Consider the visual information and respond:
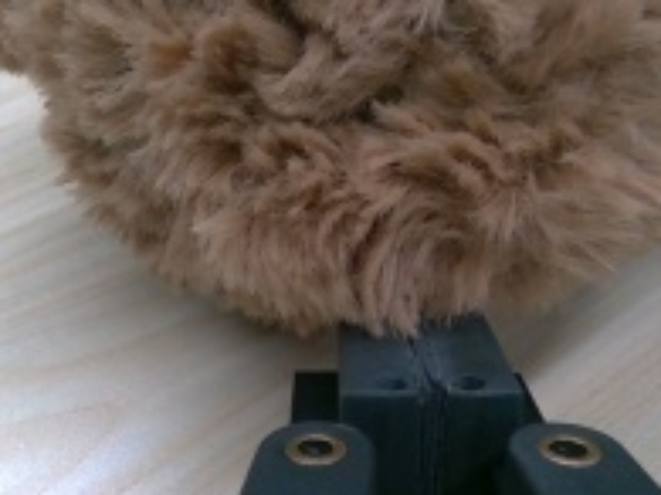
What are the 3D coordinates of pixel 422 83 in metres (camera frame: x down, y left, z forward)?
(-0.019, -0.011, 0.086)

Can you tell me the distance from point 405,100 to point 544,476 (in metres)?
0.045

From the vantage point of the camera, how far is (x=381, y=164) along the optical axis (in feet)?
0.285

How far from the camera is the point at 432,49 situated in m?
0.084

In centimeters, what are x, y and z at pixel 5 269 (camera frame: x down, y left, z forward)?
(0.5, 7.6, 17.1)

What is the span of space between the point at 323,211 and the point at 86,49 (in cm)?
3.7

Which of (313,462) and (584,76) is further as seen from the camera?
(584,76)

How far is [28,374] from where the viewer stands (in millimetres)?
148

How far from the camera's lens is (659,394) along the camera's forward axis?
14.6 centimetres

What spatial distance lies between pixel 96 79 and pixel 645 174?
70 millimetres

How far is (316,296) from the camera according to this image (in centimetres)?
9.3

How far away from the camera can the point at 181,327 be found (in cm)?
15.8

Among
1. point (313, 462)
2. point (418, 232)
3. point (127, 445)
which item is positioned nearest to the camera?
point (313, 462)

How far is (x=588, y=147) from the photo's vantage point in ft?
0.289

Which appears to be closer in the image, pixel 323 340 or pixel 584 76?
pixel 584 76

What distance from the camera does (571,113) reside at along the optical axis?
0.310 ft

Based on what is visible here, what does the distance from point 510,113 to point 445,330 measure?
0.028 meters

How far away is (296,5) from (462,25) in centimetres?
1.9

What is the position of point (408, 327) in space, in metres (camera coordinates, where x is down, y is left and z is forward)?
(0.010, -0.010, 0.093)

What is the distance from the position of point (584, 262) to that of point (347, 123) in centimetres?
3.5

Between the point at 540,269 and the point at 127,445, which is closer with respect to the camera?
the point at 540,269

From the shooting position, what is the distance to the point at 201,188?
9.2 cm

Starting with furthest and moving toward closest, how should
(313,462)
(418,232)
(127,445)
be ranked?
(127,445), (418,232), (313,462)
